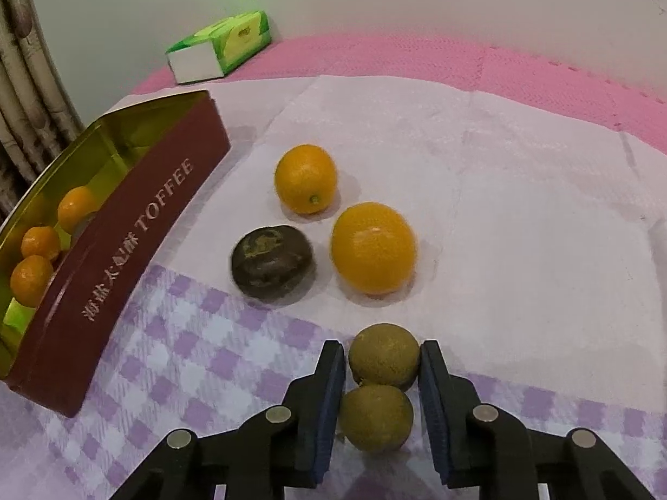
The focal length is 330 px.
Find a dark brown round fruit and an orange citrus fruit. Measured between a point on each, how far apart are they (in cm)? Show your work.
Dark brown round fruit: pixel (272, 258), depth ≈ 13.4 cm
Orange citrus fruit: pixel (374, 251), depth ≈ 12.6 cm
Gap across the image ≈ 4.3 cm
Depth gap = 13.4 − 12.6 = 0.8 cm
Distance = √(gap across the image² + depth gap²) = √(4.3² + 0.8²) = 4.4 cm
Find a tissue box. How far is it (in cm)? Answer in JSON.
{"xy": [211, 53], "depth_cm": 31.4}
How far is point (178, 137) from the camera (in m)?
0.173
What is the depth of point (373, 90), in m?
0.266
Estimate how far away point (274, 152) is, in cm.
21.7
